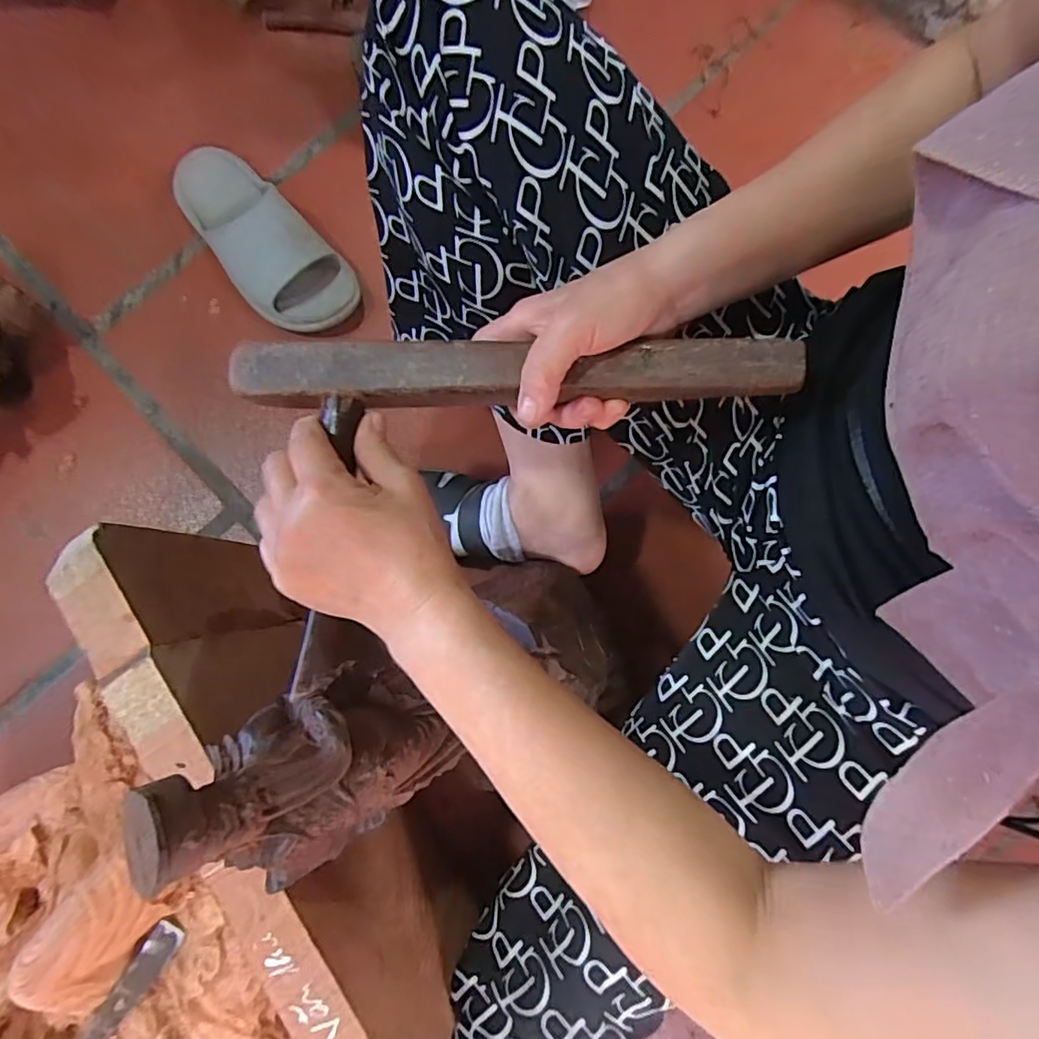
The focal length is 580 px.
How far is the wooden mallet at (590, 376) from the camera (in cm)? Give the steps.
Edges: (227, 373), (806, 373)
Real size across the line of sight ≈ 32.6 cm
Size in pixels = 806 − 227 = 579 px
Distance = focal length × real size ÷ size in pixels = 580 × 32.6 ÷ 579 = 32.7 cm
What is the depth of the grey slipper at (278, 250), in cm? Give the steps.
Edges: (179, 160), (339, 326)
Real size across the line of sight ≈ 24.1 cm
Size in pixels = √((339 − 179)² + (326 − 160)²) = 231 px
Distance = focal length × real size ÷ size in pixels = 580 × 24.1 ÷ 231 = 60.5 cm
